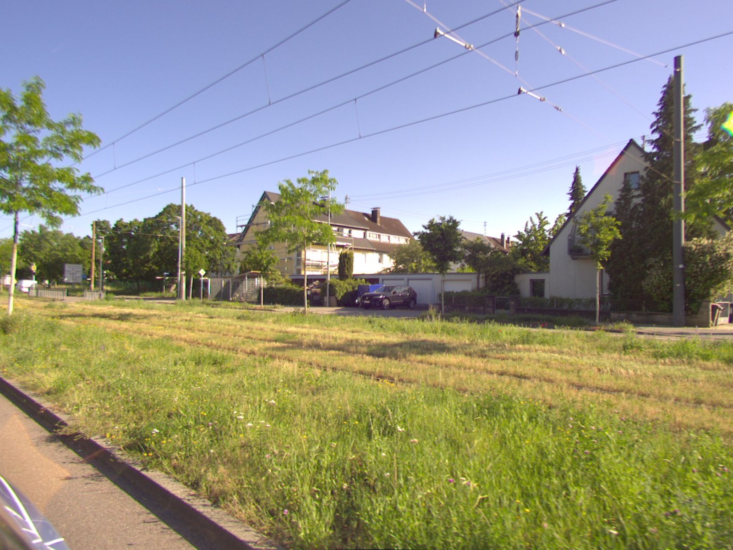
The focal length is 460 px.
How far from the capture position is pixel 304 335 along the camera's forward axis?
13.4m

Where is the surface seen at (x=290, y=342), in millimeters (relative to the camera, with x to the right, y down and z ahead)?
(-1877, 1614, 11381)

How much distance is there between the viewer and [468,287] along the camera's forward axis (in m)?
31.5

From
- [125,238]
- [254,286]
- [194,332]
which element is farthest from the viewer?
[125,238]

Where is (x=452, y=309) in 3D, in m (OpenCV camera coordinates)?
(4.97, 1.94, 26.28)

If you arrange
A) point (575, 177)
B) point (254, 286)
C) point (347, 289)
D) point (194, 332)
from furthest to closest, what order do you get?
point (575, 177) → point (254, 286) → point (347, 289) → point (194, 332)

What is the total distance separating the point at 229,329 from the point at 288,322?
258 cm

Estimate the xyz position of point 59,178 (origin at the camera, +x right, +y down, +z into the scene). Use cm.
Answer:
(-758, -232, 1155)

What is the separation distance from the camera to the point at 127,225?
226ft

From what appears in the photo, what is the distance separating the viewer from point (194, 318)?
69.0 feet

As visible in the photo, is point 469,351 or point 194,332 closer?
point 469,351

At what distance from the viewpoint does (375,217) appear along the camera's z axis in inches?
2481

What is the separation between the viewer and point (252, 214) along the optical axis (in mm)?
51298

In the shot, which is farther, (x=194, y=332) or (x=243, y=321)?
(x=243, y=321)

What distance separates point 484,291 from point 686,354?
20.7 metres

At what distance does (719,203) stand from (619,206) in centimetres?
1639

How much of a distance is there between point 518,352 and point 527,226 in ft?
114

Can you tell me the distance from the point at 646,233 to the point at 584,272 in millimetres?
5415

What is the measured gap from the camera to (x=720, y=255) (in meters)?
17.6

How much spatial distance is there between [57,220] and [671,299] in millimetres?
22701

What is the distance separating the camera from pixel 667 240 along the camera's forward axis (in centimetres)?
1912

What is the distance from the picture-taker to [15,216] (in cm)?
1318

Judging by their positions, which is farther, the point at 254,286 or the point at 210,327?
the point at 254,286
